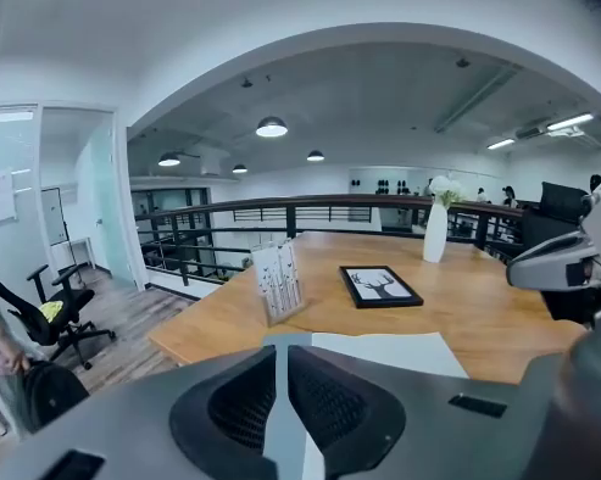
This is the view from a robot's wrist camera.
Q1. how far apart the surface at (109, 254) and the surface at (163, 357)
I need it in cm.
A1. 231.6 cm

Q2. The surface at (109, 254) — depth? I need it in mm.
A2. 1977 mm

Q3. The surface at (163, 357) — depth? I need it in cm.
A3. 95.6 cm

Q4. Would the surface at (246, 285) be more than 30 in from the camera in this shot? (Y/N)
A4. N

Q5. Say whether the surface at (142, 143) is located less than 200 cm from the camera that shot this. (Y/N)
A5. N

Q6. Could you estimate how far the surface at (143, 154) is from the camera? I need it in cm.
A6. 344.5 cm

